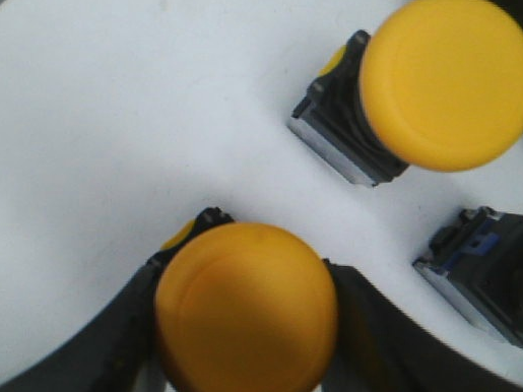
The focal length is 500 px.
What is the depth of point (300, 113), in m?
0.159
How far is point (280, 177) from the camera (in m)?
0.179
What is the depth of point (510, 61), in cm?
10.8
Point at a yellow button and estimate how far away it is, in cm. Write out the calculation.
Location: (448, 74)
Edges: (409, 3), (488, 161)
Span in pixels = sqrt((488 - 409)^2 + (161 - 3)^2) = 177 px
Physical span ≈ 3.8 cm
Depth = focal length * physical span / span in pixels = 500 * 3.8 / 177 = 10.7 cm
